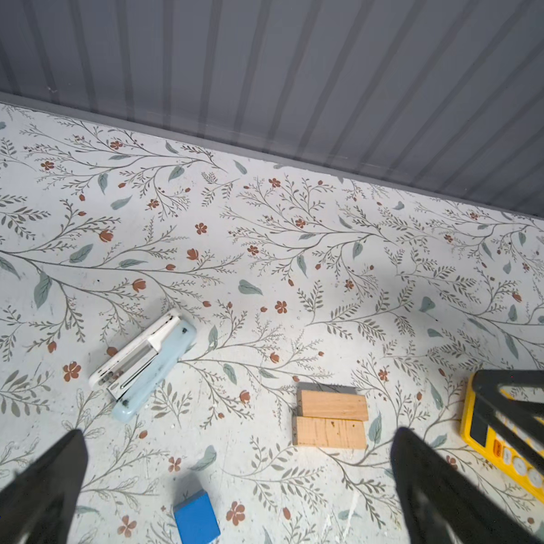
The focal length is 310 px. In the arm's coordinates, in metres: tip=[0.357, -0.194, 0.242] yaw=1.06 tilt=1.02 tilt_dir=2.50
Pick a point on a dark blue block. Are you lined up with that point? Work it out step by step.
Dark blue block: pixel (194, 512)
Going straight down, the gripper lands at: (184, 463)
Offset right in the picture ≈ 0.008 m
Offset up in the picture ≈ -0.032 m
Picture right, in the arm's axes = (cos(yaw), sin(yaw)) = (cos(1.06), sin(1.06)) = (0.489, 0.872)
Picture up, in the arm's axes = (-sin(yaw), cos(yaw)) = (-0.872, 0.489)
Move = offset right × picture right + offset up × picture up = 0.008 × (0.489, 0.872) + (-0.032) × (-0.872, 0.489) = (0.032, -0.009) m
Target = tip + move = (0.357, -0.194) + (0.032, -0.009) = (0.389, -0.203) m
Distance to move = √(0.032² + (-0.009)²) = 0.033 m
Lined up (within 0.02 m)? 0.033 ≥ 0.02, so no
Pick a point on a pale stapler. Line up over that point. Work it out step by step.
Pale stapler: pixel (139, 366)
Going straight down, the gripper lands at: (184, 463)
Offset right in the picture ≈ -0.050 m
Offset up in the picture ≈ 0.074 m
Picture right, in the arm's axes = (cos(yaw), sin(yaw)) = (cos(1.06), sin(1.06)) = (0.489, 0.872)
Picture up, in the arm's axes = (-sin(yaw), cos(yaw)) = (-0.872, 0.489)
Move = offset right × picture right + offset up × picture up = -0.050 × (0.489, 0.872) + 0.074 × (-0.872, 0.489) = (-0.089, -0.007) m
Target = tip + move = (0.357, -0.194) + (-0.089, -0.007) = (0.268, -0.201) m
Distance to move = √((-0.089)² + (-0.007)²) = 0.089 m
Lined up to begin with (within 0.02 m)? 0.089 ≥ 0.02, so no
